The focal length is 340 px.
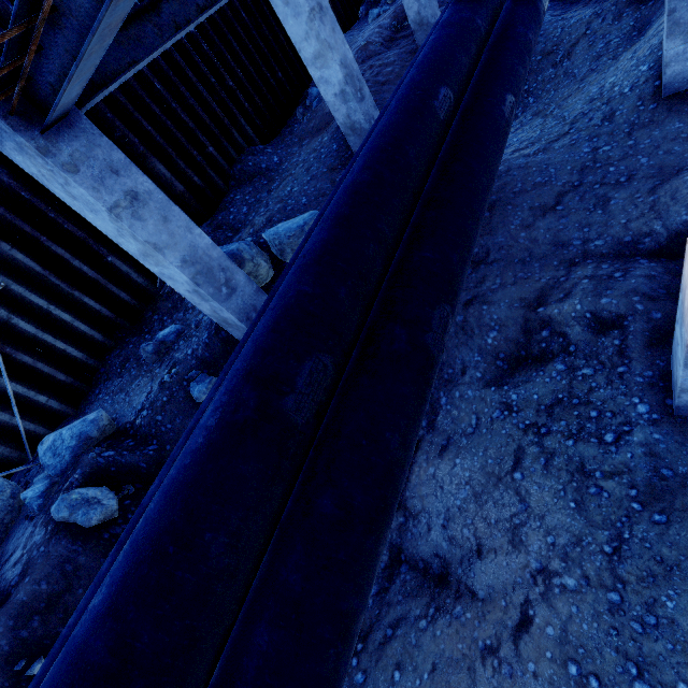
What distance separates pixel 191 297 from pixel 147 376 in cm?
260

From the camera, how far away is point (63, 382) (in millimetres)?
6805

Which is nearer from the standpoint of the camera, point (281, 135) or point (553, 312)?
point (553, 312)

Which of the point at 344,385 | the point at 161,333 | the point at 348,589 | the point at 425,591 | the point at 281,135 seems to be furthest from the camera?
the point at 281,135

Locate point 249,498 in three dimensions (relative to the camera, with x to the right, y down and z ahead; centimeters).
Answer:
(-49, 80, 178)

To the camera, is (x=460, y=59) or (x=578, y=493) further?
(x=460, y=59)

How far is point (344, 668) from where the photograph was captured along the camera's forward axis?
1830 millimetres

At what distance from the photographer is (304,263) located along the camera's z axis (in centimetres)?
245

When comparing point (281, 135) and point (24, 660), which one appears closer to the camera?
point (24, 660)

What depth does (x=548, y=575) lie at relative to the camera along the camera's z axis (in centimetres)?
270

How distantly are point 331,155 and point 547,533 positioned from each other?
850cm

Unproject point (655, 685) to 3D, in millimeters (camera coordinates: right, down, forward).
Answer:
(1780, 1952, 1968)

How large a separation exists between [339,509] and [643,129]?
663 cm

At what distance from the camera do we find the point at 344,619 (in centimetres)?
184

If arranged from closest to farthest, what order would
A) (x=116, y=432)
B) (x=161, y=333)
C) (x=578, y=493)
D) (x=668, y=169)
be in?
(x=578, y=493)
(x=668, y=169)
(x=116, y=432)
(x=161, y=333)

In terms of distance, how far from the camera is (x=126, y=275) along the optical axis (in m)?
7.62

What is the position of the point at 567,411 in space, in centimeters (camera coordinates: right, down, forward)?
(220, 66, 339)

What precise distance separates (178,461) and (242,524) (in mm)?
496

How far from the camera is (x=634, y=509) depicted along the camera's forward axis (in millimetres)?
2584

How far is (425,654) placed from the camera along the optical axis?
2.92 meters

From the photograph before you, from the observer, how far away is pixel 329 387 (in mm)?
2234

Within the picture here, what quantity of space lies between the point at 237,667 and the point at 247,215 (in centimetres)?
857

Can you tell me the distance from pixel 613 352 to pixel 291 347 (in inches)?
129
